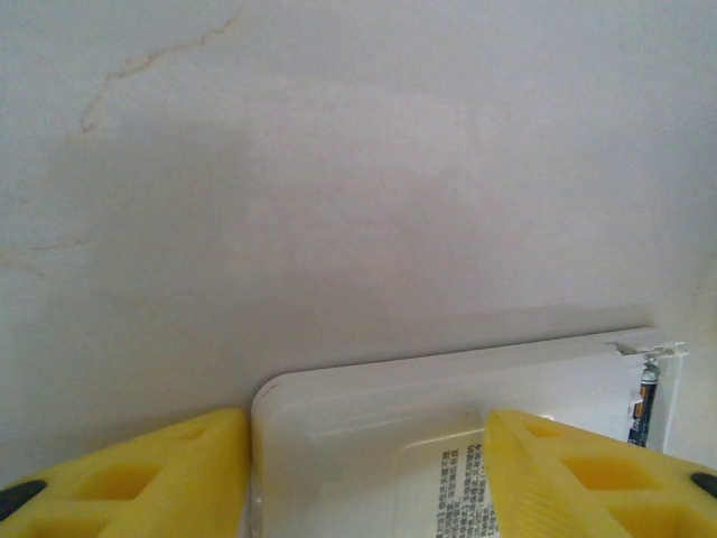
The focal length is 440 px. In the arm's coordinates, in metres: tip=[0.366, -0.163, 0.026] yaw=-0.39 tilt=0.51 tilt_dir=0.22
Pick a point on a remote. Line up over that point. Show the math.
Remote: at (370, 404)
Where the gripper would land: (366, 432)
Gap right in the picture ~ 0.000 m
Gap up in the picture ~ 0.009 m
Picture right, in the arm's axes = (cos(yaw), sin(yaw)) = (cos(-0.39), sin(-0.39)) = (0.925, -0.380)
Picture up, in the arm's axes = (-sin(yaw), cos(yaw)) = (0.380, 0.925)
Move = gap right * picture right + gap up * picture up = 0.000 * (0.925, -0.380) + 0.009 * (0.380, 0.925) = (0.003, 0.008) m
New position = tip + move = (0.366, -0.163) + (0.003, 0.008) = (0.369, -0.155) m
Distance to move = sqrt(0.003**2 + 0.008**2) = 0.009 m
Lined up already (within 0.02 m)? 0.009 < 0.02, so yes
